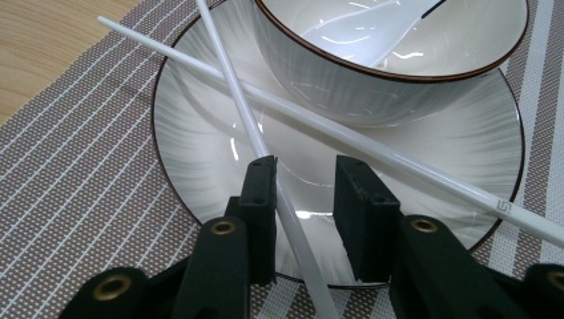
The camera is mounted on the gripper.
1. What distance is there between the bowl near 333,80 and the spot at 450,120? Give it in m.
Around 0.100 m
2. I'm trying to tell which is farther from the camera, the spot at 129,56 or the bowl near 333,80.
The spot at 129,56
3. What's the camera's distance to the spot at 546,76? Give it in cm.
Around 19.9 cm
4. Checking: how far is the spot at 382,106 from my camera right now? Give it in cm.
Around 10.8 cm
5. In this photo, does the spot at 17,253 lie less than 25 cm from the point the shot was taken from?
Yep
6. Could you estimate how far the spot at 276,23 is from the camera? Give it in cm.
Around 10.1 cm
